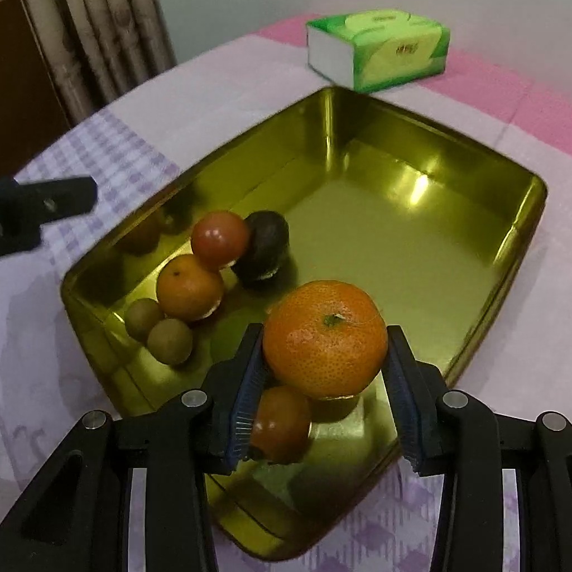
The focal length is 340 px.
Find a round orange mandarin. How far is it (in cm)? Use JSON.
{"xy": [325, 339], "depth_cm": 9.7}
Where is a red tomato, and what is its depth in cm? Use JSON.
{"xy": [281, 422], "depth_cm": 12.5}
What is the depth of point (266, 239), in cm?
17.7
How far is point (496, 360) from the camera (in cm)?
16.2
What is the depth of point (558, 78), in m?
0.326
